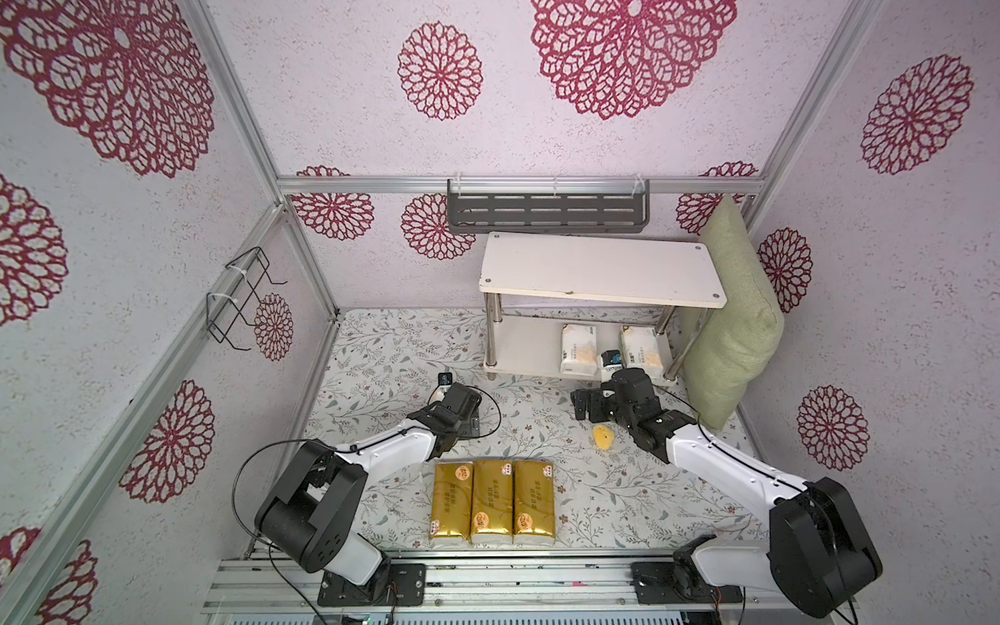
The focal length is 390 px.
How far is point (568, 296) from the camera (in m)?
0.793
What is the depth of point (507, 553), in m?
0.817
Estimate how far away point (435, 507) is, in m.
0.796
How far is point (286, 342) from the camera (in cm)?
103.6
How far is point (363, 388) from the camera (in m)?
1.055
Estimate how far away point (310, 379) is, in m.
1.127
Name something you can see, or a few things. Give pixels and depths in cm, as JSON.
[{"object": "green pillow", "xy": [730, 344], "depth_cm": 77.5}]
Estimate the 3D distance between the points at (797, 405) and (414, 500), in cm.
89.4
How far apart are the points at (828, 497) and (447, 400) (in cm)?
55.6
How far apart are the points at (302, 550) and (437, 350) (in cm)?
74.1
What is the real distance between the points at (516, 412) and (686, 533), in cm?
45.6
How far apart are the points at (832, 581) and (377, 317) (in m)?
1.153
